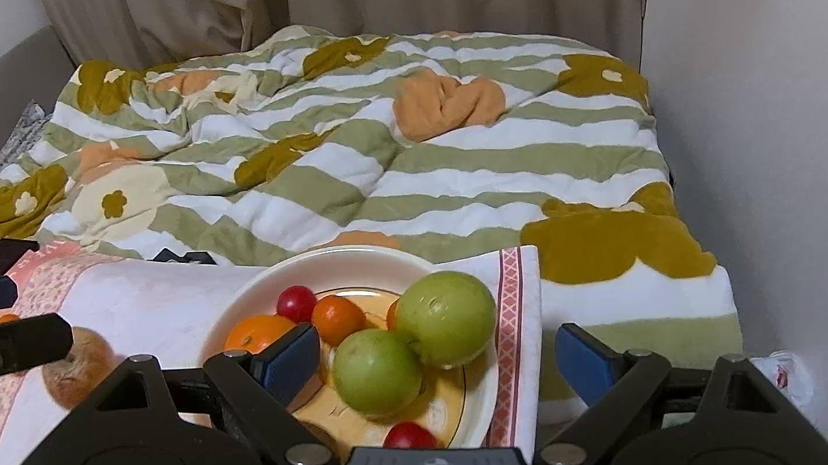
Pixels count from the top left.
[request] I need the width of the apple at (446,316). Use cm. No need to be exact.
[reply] 5 cm
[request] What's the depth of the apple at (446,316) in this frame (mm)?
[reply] 221 mm
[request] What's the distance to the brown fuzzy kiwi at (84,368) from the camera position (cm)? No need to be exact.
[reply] 23 cm
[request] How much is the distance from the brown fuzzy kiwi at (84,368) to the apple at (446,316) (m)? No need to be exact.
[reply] 0.27 m
